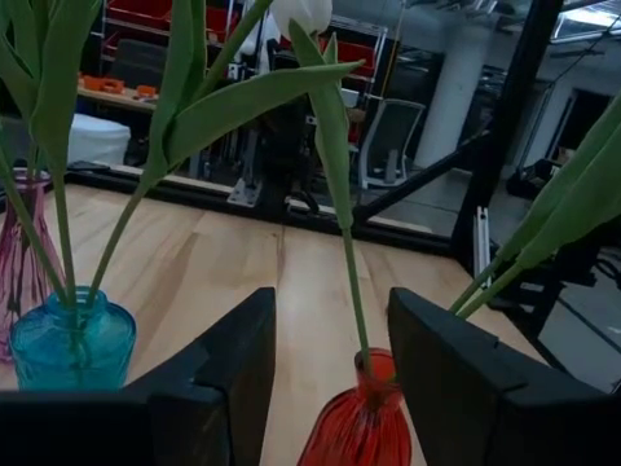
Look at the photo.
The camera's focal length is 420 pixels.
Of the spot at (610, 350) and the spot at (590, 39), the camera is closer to the spot at (610, 350).
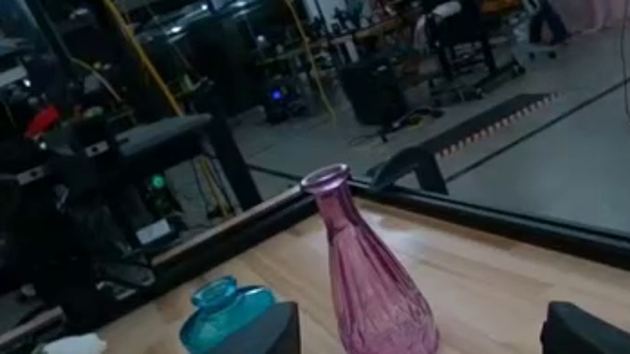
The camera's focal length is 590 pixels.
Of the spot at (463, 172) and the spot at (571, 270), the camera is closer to the spot at (571, 270).
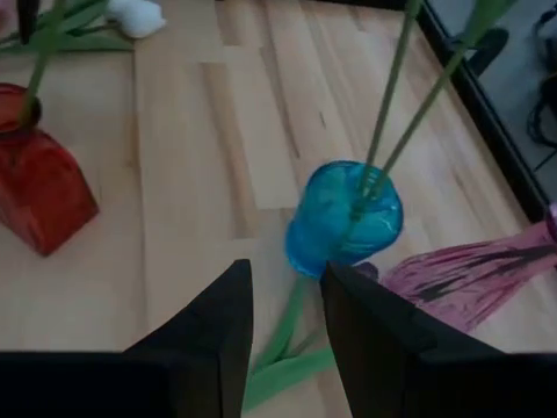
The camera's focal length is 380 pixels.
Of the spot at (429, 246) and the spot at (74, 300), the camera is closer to the spot at (74, 300).
